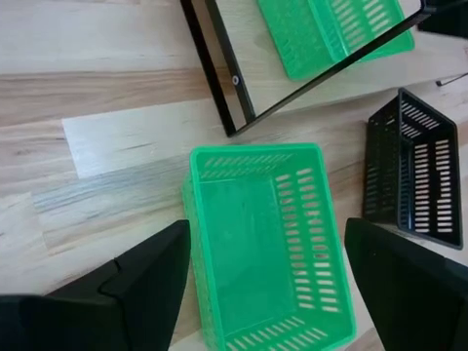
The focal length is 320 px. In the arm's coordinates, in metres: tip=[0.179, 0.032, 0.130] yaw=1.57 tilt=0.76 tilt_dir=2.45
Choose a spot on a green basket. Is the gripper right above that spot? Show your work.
Green basket: at (273, 295)
Spot straight below the gripper: (150, 240)
Gap right in the picture ≈ 0.110 m
Gap up in the picture ≈ -0.046 m
Picture right, in the arm's axes = (cos(yaw), sin(yaw)) = (cos(1.57), sin(1.57)) = (0.001, 1.000)
Picture up, in the arm's axes = (-sin(yaw), cos(yaw)) = (-1.000, 0.001)
Move = gap right × picture right + gap up × picture up = 0.110 × (0.001, 1.000) + (-0.046) × (-1.000, 0.001) = (0.046, 0.110) m
Target = tip + move = (0.179, 0.032) + (0.046, 0.110) = (0.225, 0.142) m
Length of the move = √(0.046² + 0.110²) = 0.119 m
Lined up (within 0.02 m)? 0.119 ≥ 0.02, so no
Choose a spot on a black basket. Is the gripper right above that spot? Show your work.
Black basket: at (412, 184)
Spot straight below the gripper: (150, 240)
Gap right in the picture ≈ 0.318 m
Gap up in the picture ≈ 0.071 m
Picture right, in the arm's axes = (cos(yaw), sin(yaw)) = (cos(1.57), sin(1.57)) = (0.001, 1.000)
Picture up, in the arm's axes = (-sin(yaw), cos(yaw)) = (-1.000, 0.001)
Move = gap right × picture right + gap up × picture up = 0.318 × (0.001, 1.000) + 0.071 × (-1.000, 0.001) = (-0.071, 0.318) m
Target = tip + move = (0.179, 0.032) + (-0.071, 0.318) = (0.108, 0.350) m
Length of the move = √((-0.071)² + 0.318²) = 0.326 m
Lined up (within 0.02 m)? 0.326 ≥ 0.02, so no
